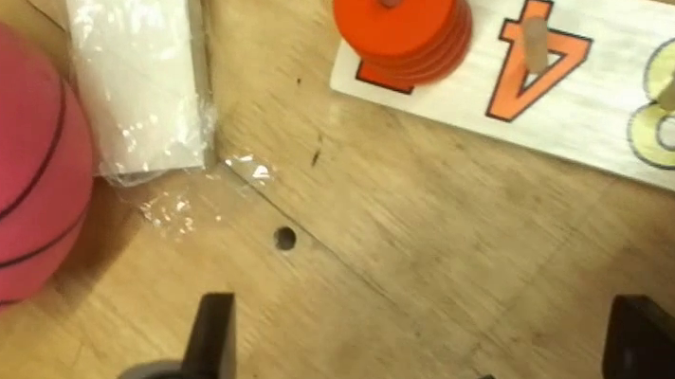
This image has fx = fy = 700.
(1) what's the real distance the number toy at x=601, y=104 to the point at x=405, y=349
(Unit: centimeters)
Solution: 10.6
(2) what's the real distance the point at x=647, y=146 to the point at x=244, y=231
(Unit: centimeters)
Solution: 14.5
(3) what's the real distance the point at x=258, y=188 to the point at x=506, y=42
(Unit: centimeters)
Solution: 10.5
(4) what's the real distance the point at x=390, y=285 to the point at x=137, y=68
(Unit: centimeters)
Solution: 12.5
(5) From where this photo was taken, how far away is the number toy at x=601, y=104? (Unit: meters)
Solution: 0.226
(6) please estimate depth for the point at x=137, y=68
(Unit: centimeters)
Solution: 26.1
